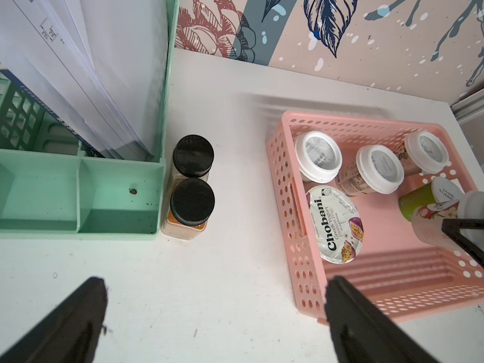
| fingertip distance (the white-lidded jar at (318,152)) (millimeters) | 289 |
| lateral correction for the lid at (193,151) | left |
| the lid at (193,151) forward offset from the fingertips along the tool axis (millimeters) | 163 |
